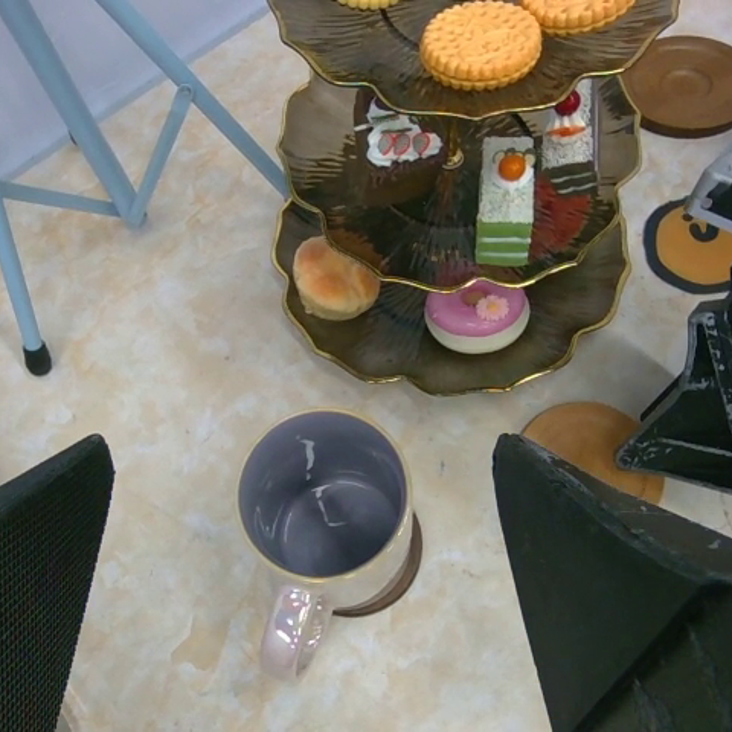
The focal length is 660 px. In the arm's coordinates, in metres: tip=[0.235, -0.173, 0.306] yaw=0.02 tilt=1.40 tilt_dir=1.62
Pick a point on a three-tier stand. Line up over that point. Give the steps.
Three-tier stand: at (410, 237)
Where the gripper would land: (382, 635)
Gap right in the image ≈ 0.035 m
Gap up in the image ≈ 0.189 m
Image right, in the arm's axes = (cos(yaw), sin(yaw)) = (cos(0.02), sin(0.02)) = (1.000, 0.020)
Image up, in the arm's axes = (-sin(yaw), cos(yaw)) = (-0.020, 1.000)
Move = gap right * image right + gap up * image up = 0.035 * (1.000, 0.020) + 0.189 * (-0.020, 1.000) = (0.031, 0.190) m
Target = tip + move = (0.235, -0.173) + (0.031, 0.190) = (0.266, 0.017) m
Length of the move = sqrt(0.031^2 + 0.190^2) = 0.193 m
Lined up to begin with (within 0.02 m)? 0.193 >= 0.02, so no
